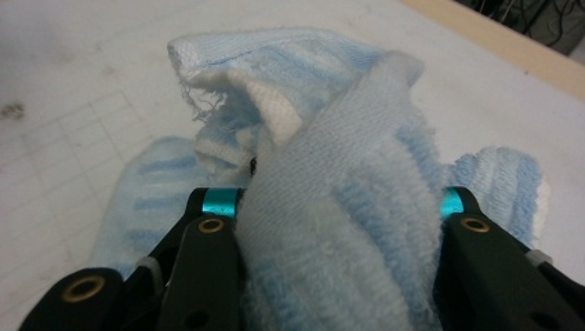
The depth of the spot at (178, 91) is 23.3 cm.
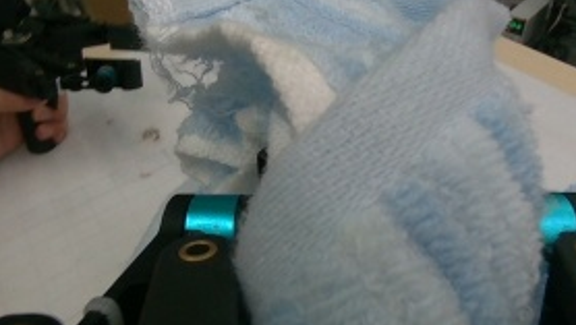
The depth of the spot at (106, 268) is 32.1 cm.
